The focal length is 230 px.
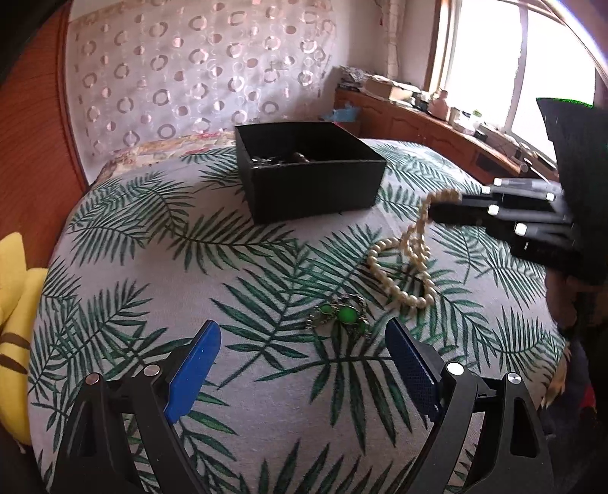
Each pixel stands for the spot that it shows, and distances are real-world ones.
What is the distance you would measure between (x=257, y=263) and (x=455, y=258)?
0.188 metres

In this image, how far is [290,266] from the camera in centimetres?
17.6

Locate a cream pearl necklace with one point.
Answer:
(412, 262)

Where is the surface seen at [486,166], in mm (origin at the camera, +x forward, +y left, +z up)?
(920, -1011, 511)

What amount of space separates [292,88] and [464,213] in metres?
2.177

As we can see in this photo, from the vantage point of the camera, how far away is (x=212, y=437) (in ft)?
0.296

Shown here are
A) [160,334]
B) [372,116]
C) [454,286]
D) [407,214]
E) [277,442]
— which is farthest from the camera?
[372,116]

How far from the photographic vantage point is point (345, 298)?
16.0 centimetres

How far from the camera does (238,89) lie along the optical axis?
1.540 metres

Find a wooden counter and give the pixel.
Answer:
[437,125]

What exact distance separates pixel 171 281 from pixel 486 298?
0.890 feet

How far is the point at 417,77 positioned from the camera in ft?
4.604

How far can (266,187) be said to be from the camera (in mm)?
176

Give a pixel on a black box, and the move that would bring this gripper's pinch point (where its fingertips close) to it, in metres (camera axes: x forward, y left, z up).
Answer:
(308,167), offset (0.045, -0.004, 0.107)

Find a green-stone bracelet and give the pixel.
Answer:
[342, 317]

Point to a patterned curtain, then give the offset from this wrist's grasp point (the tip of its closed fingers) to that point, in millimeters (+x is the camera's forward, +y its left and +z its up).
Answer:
(198, 76), offset (1178, 850, 1502)

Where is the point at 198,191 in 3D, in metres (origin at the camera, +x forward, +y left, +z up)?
(0.238, 0.119, 0.076)

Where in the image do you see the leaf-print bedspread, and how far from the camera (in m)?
[152,258], 0.167 m

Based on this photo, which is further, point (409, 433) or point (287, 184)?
point (287, 184)

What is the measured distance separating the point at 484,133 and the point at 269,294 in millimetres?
1813

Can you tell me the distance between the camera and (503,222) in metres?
0.099

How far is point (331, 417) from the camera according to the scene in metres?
0.105

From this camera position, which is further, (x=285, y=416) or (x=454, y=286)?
(x=454, y=286)
